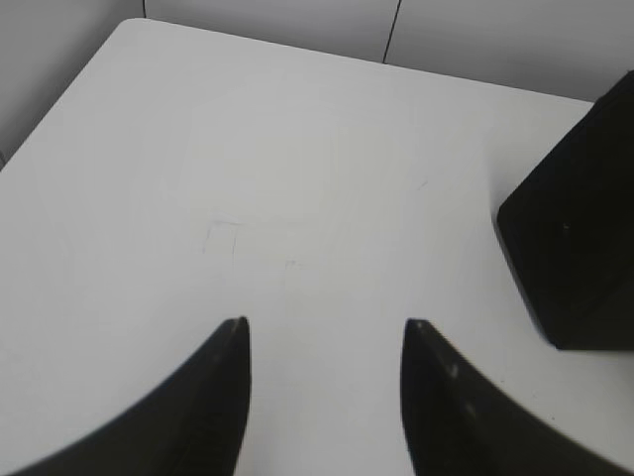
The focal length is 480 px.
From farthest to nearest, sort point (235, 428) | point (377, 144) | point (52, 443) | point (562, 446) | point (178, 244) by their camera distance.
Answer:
point (377, 144)
point (178, 244)
point (52, 443)
point (235, 428)
point (562, 446)

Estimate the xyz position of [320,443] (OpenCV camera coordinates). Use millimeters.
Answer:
(0, 138, 307)

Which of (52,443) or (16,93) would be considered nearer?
(52,443)

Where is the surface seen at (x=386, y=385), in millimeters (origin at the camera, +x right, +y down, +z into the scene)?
(46, 111, 338)

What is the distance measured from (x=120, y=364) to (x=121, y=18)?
49.3cm

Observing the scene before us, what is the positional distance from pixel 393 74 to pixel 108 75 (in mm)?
335

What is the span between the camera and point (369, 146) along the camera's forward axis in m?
0.51

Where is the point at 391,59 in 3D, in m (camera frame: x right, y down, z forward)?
(0.102, -0.236, 0.697)

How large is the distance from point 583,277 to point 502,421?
318mm

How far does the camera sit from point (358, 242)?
1.379 feet

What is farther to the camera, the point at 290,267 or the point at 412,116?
the point at 412,116

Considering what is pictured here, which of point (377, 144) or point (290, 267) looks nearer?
point (290, 267)

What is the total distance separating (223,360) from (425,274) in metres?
0.33

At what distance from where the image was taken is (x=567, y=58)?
2.253 ft

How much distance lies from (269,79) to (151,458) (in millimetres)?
548

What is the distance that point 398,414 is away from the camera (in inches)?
12.83

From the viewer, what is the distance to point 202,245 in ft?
1.30

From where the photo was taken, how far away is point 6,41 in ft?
1.46

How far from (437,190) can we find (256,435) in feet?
0.94

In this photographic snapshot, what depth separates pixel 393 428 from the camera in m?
0.32

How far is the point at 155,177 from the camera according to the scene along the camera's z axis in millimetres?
438

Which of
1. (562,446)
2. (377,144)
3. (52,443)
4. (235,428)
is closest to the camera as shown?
(562,446)

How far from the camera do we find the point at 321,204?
1.459 ft
